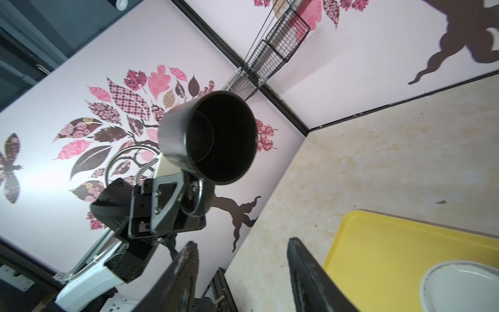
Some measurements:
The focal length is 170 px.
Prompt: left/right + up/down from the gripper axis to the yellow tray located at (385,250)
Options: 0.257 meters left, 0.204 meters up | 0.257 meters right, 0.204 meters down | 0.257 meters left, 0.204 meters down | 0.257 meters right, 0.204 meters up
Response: 0.257 meters right, 0.204 meters down

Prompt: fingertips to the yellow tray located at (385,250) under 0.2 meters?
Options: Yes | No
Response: No

